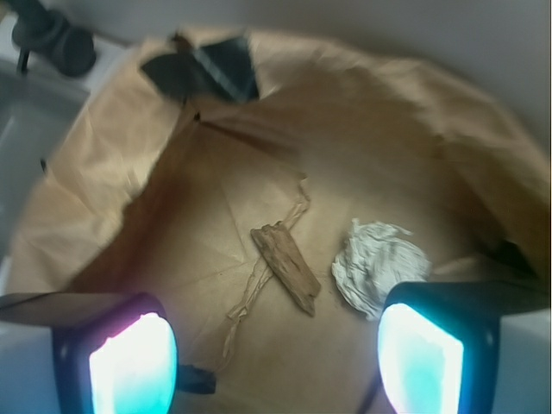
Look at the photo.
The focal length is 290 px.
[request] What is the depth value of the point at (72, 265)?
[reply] 85 mm
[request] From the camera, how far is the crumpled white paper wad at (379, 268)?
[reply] 160 mm
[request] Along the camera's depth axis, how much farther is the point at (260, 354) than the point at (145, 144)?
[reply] 91 mm
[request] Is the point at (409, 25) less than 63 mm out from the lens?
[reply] No
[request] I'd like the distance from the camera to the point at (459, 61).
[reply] 114 mm
